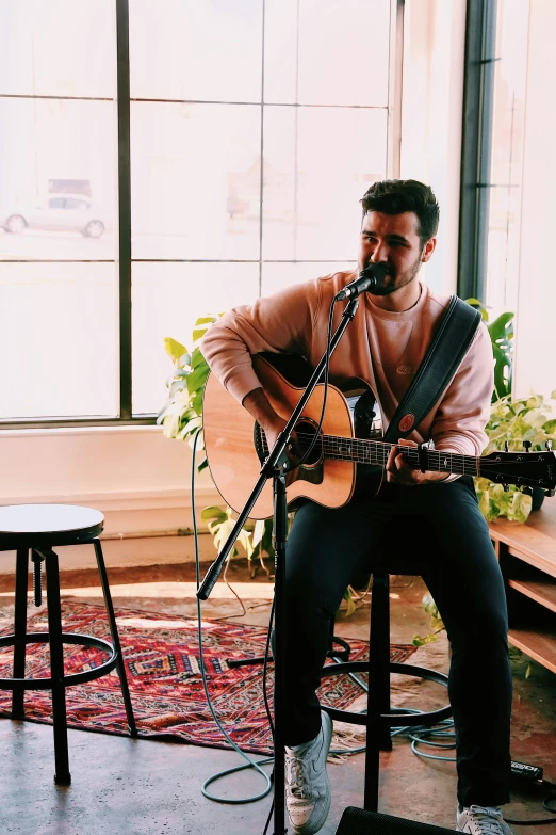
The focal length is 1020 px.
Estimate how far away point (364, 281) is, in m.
2.03
